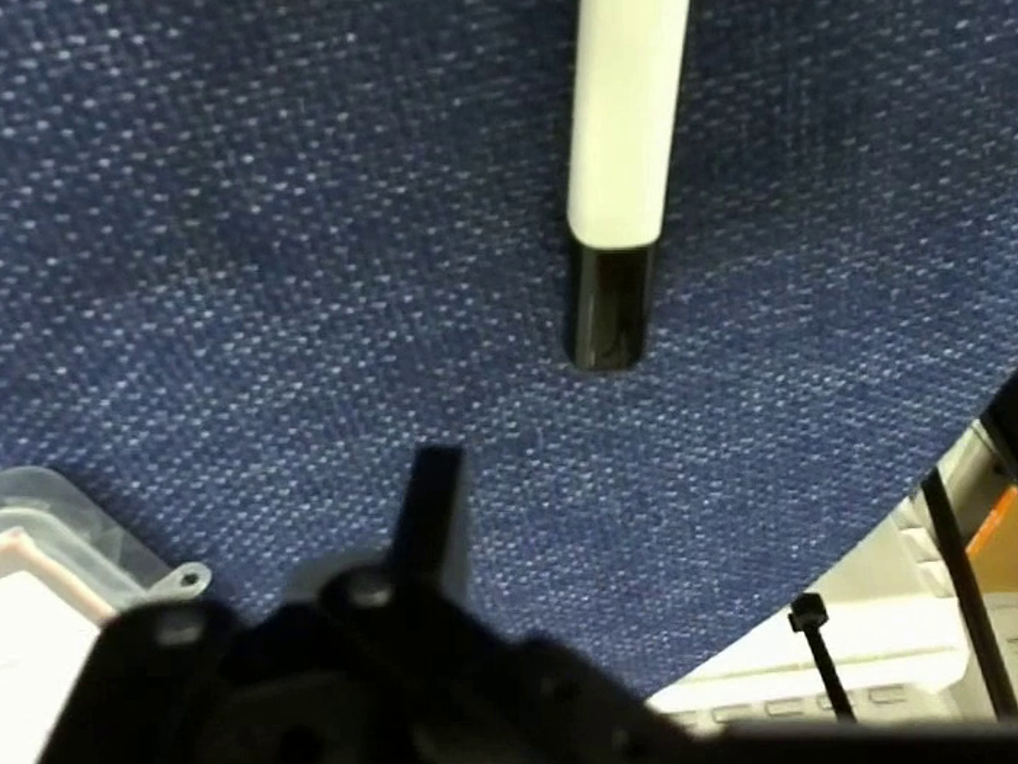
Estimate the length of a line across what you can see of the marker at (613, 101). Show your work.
Real size ≈ 1.9 cm
Opposite edges: (573, 98), (676, 107)
Size in pixels = √((676 - 573)² + (107 - 98)²) = 103 px
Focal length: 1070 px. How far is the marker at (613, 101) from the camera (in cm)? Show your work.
Distance from the camera = focal length · real size / size in pixels = 1070 · 1.9 / 103 = 19.7 cm
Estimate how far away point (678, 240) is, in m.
0.239
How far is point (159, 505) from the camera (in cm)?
26.7
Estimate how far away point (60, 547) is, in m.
0.250
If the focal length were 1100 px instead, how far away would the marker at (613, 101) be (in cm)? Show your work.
Distance from the camera = focal length · real size / size in pixels = 1100 · 1.9 / 103 = 20.3 cm
